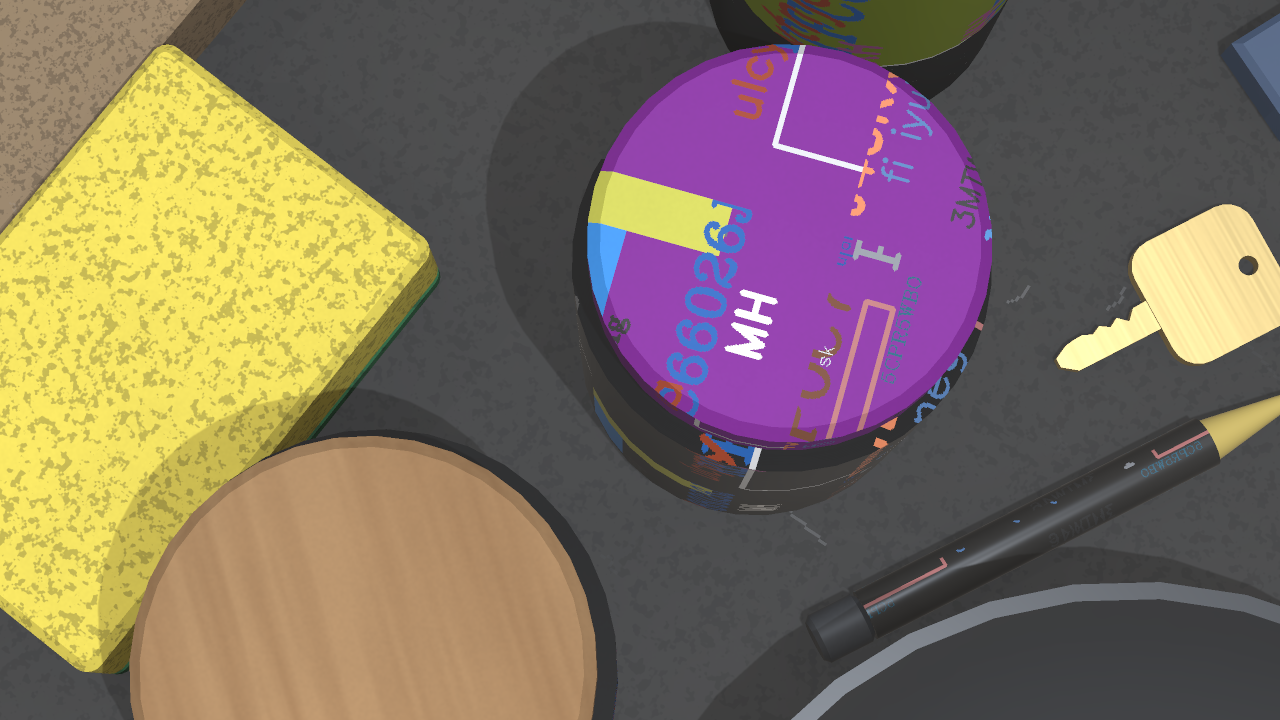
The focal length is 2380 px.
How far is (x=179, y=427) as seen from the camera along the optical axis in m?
0.44

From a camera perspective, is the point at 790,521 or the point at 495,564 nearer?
the point at 495,564

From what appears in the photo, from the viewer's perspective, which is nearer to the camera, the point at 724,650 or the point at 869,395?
the point at 869,395

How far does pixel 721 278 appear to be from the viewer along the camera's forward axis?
0.36 metres

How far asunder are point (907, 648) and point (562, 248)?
0.11 m

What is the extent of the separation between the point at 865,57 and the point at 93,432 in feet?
0.52

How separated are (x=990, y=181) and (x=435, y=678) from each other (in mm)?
173

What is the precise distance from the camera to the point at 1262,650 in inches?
16.85

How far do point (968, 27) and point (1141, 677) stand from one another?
0.407 feet

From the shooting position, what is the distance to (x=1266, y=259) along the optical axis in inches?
18.71

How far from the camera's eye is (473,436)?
473mm

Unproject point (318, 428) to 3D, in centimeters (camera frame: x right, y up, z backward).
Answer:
(-6.3, -1.3, -46.7)

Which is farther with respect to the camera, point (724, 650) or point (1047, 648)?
point (724, 650)

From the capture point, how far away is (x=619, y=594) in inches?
18.43

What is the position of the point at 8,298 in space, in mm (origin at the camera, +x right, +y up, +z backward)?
(-118, 12, -445)

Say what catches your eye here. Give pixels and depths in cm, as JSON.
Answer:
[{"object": "key", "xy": [1193, 293], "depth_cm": 47.4}, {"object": "pen", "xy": [1033, 530], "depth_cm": 46.0}]

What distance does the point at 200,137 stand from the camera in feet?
1.48

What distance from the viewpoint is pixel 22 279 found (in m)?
0.45
